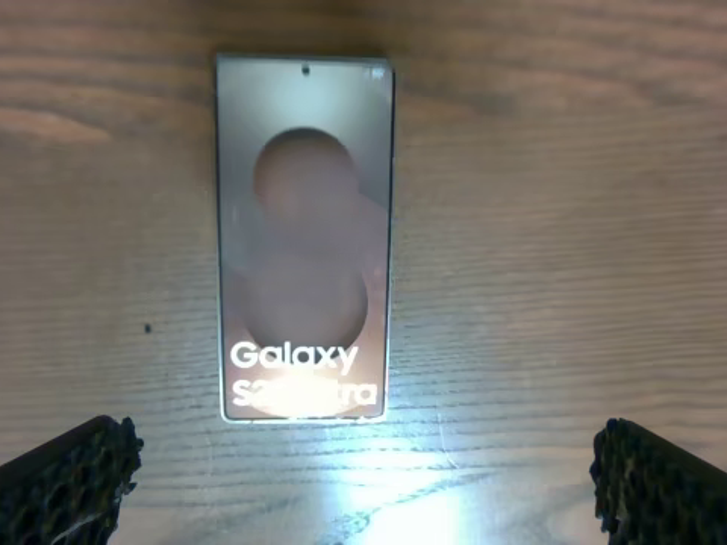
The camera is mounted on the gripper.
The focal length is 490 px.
Prompt: How far from the spot at pixel x=565, y=430 is the phone at x=305, y=227, in inches?
Response: Approx. 6.7 in

Prompt: How far is the spot at pixel x=458, y=409 from the spot at pixel x=505, y=424, in inches?
Response: Approx. 1.1 in

Prompt: How far is the phone at x=305, y=227 from me, looking through this camera, in inches?
Response: Approx. 8.6 in

Prompt: Depth reading at the spot at pixel x=458, y=409, in inches?
Response: Approx. 9.8 in

Prompt: distance camera the spot at pixel x=179, y=256
Report lengths in inches.
Response: Approx. 8.7 in

